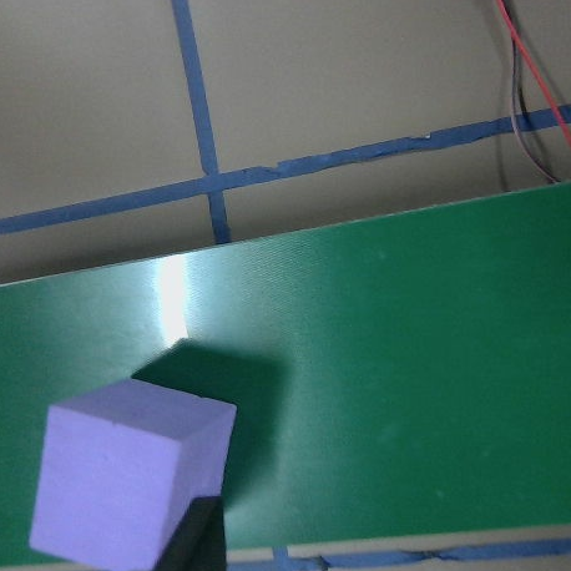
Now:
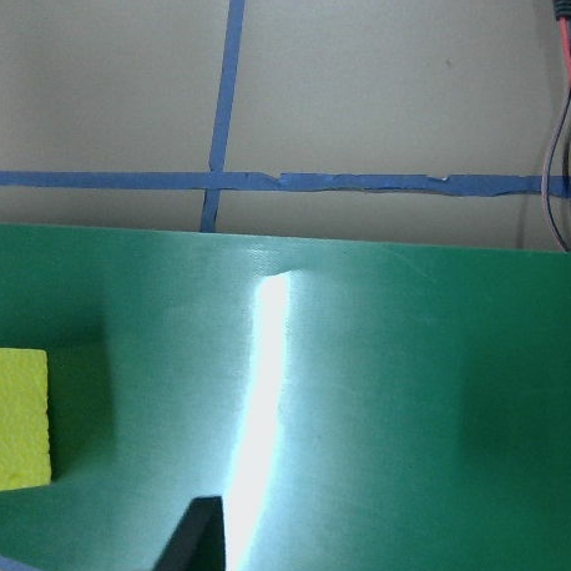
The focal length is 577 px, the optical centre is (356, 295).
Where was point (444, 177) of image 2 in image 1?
[427, 135]
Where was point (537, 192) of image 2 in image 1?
[507, 131]
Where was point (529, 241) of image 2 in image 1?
[509, 174]
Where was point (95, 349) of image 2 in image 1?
[197, 360]
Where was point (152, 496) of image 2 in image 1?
[295, 456]
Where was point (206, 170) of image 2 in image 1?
[202, 175]
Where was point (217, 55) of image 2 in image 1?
[176, 65]
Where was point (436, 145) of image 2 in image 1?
[413, 109]
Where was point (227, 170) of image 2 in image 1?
[223, 171]
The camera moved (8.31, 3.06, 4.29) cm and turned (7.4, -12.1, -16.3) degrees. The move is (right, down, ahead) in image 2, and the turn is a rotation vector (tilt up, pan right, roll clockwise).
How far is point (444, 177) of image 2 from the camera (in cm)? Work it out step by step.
Same point in image 1: (427, 135)
Lens distortion: small
With the camera's turn undone = (427, 135) rotated by (-7.4, 12.1, 16.3) degrees = (585, 250)
Disparity in x = 585 − 444 = 141 px
Pixels from centre = 585 − 356 = 229 px
Depth = (focal length × move right − pixels from centre × move ahead) ÷ disparity = (577 × 8.31 − 229 × 4.29) ÷ 141 = (4794.87 − 982.41) ÷ 141 = 3812.46 ÷ 141 = 27.0 cm
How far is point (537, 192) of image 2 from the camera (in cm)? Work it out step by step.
Same point in image 1: (507, 131)
Lens distortion: small
With the camera's turn undone = (507, 131) rotated by (-7.4, 12.1, 16.3) degrees = (673, 267)
Disparity in x = 673 − 537 = 136 px
Pixels from centre = 673 − 356 = 317 px
Depth = (focal length × move right − pixels from centre × move ahead) ÷ disparity = (577 × 8.31 − 317 × 4.29) ÷ 136 = (4794.87 − 1359.93) ÷ 136 = 3434.94 ÷ 136 = 25.3 cm
